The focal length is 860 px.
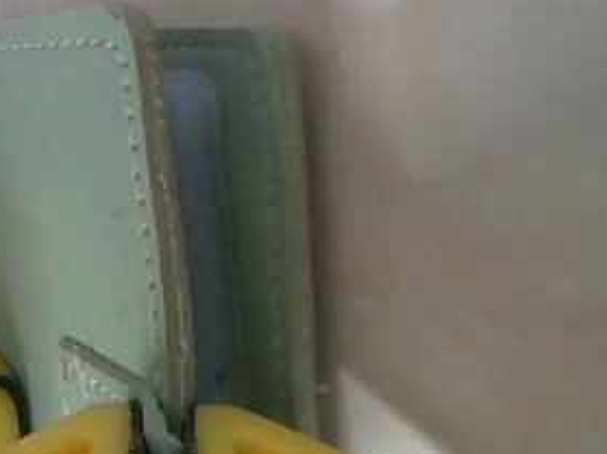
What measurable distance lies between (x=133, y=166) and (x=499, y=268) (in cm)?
3.8

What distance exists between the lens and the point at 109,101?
89 mm

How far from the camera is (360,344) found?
10.6 cm

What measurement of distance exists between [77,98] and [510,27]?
4.6 cm

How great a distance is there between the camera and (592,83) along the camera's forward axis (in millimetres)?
79

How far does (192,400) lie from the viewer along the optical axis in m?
0.094

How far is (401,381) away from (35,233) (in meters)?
0.049

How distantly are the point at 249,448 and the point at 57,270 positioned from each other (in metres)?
0.038

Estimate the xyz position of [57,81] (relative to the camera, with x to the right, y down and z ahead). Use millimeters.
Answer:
(-29, -17, 96)

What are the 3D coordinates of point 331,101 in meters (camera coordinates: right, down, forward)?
(0.003, -0.014, 0.098)

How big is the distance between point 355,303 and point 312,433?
0.055 ft

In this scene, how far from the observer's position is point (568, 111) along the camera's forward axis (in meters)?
0.081

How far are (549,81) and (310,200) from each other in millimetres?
33

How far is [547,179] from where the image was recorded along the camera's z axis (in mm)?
85

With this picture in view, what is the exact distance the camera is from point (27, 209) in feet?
0.359

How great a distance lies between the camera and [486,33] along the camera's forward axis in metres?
0.084

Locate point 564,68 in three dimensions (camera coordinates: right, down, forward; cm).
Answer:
(2.3, -1.4, 8.0)

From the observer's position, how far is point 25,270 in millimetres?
114
